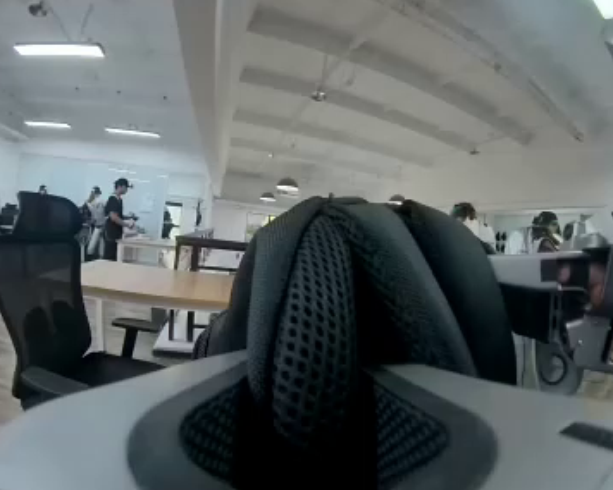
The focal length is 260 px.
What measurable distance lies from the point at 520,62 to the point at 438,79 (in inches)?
51.23

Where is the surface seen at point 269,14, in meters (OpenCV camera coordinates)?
(-0.445, -2.753, 2.427)

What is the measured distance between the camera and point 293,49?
10.548 ft

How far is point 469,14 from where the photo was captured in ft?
5.834

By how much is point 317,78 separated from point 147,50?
289.6cm

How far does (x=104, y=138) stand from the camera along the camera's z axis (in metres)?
5.106

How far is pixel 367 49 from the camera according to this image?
2939mm

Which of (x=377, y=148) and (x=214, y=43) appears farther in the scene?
(x=377, y=148)

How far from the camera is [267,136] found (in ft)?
20.151

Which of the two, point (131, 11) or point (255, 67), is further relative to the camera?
point (255, 67)

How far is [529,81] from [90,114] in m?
8.690

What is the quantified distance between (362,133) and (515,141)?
3.426 metres

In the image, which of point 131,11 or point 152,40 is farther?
point 152,40

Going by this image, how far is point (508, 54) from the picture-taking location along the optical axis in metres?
2.137

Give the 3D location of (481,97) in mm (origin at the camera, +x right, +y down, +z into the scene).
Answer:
(2973, -2464, 3508)

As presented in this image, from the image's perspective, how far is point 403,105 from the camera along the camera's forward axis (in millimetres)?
4542

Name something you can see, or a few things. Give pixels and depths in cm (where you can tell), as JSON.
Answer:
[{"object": "office chair", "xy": [40, 312]}, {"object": "wooden-topped bench", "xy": [155, 287], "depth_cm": 137.2}, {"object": "black padded mesh shoulder strap", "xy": [328, 305]}]

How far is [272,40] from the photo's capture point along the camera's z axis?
119.06 inches
